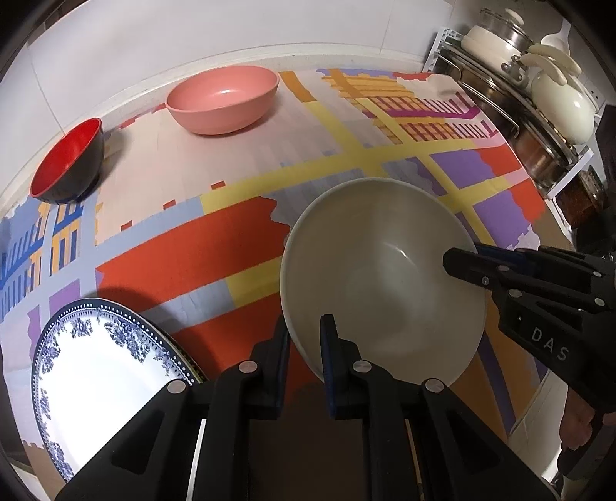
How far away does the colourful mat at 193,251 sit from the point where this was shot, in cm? 17.2 centimeters.
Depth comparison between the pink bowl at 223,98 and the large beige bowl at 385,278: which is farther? The pink bowl.
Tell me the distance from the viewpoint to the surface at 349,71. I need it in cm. 31.8 centimeters.
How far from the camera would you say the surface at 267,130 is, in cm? 23.6 centimeters.
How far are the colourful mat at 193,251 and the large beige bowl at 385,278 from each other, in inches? 5.8 inches.
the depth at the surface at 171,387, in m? 0.062 meters.
